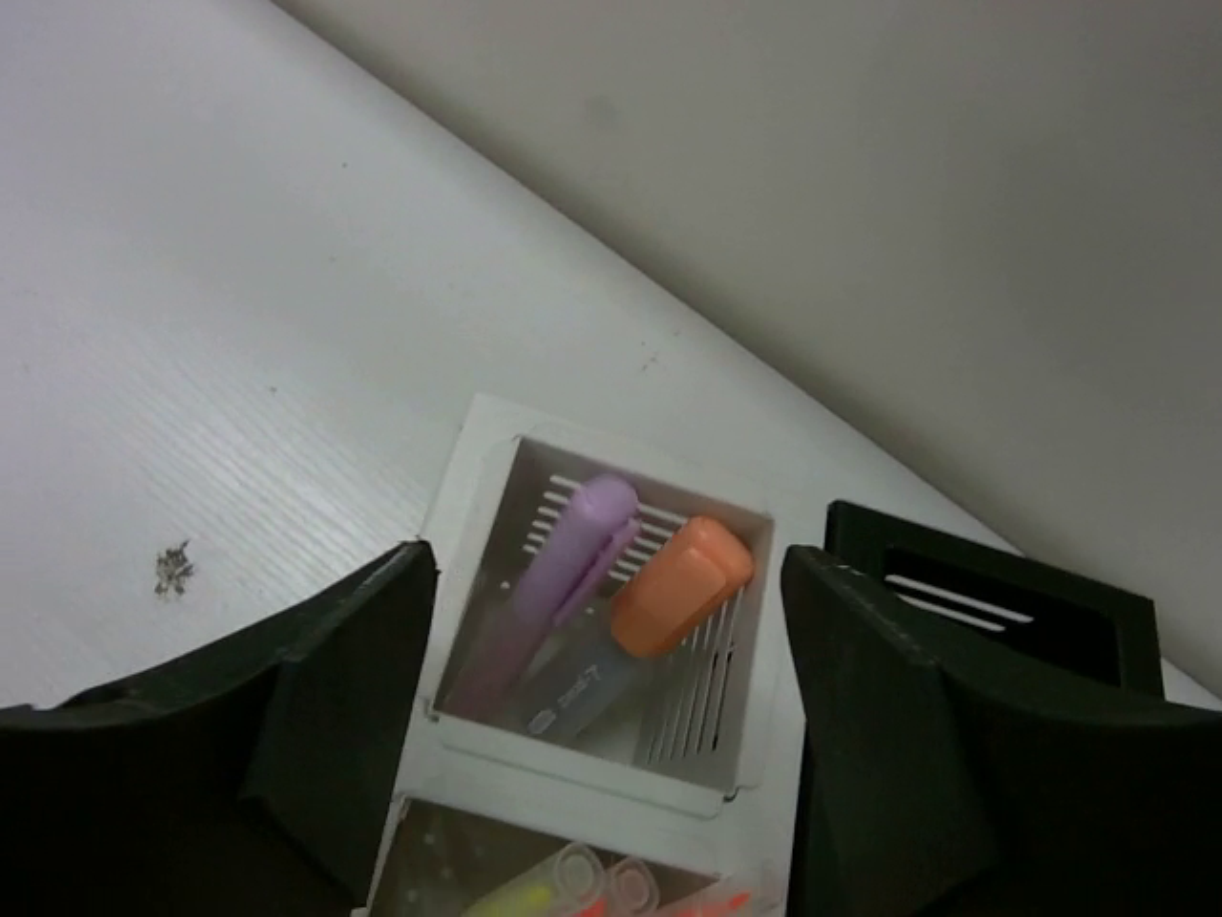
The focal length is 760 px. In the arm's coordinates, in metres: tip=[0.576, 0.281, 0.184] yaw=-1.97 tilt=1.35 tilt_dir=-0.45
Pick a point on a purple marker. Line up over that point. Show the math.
Purple marker: at (596, 526)
Going straight down, the gripper lands at: (556, 636)
Gap right in the image ≈ 0.007 m
Gap up in the image ≈ 0.024 m
Image right, in the arm's axes = (cos(yaw), sin(yaw)) = (cos(-1.97), sin(-1.97)) = (-0.389, -0.921)
Image up, in the arm's axes = (-sin(yaw), cos(yaw)) = (0.921, -0.389)
Move = gap right * image right + gap up * image up = 0.007 * (-0.389, -0.921) + 0.024 * (0.921, -0.389) = (0.019, -0.016) m
Goal = tip + move = (0.576, 0.281) + (0.019, -0.016) = (0.595, 0.265) m
Length of the move = sqrt(0.019^2 + (-0.016)^2) = 0.025 m
Lined up already (within 0.02 m)? 0.025 >= 0.02, so no
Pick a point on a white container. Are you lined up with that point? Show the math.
White container: at (663, 778)
Going straight down, the gripper lands at: (556, 636)
Gap right in the image ≈ 0.024 m
Gap up in the image ≈ -0.036 m
Image right, in the arm's axes = (cos(yaw), sin(yaw)) = (cos(-1.97), sin(-1.97)) = (-0.389, -0.921)
Image up, in the arm's axes = (-sin(yaw), cos(yaw)) = (0.921, -0.389)
Move = gap right * image right + gap up * image up = 0.024 * (-0.389, -0.921) + (-0.036) * (0.921, -0.389) = (-0.042, -0.008) m
Goal = tip + move = (0.576, 0.281) + (-0.042, -0.008) = (0.534, 0.273) m
Length of the move = sqrt((-0.042)^2 + (-0.008)^2) = 0.043 m
Lined up (within 0.02 m)? 0.043 >= 0.02, so no
